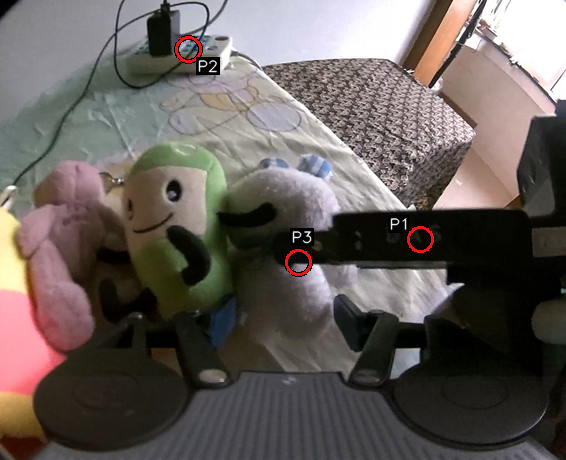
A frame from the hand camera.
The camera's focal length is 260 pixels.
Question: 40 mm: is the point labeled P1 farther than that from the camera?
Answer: yes

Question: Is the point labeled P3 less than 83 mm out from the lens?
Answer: no

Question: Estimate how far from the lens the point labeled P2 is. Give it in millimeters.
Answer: 286

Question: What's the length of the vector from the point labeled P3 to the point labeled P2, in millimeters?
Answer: 350

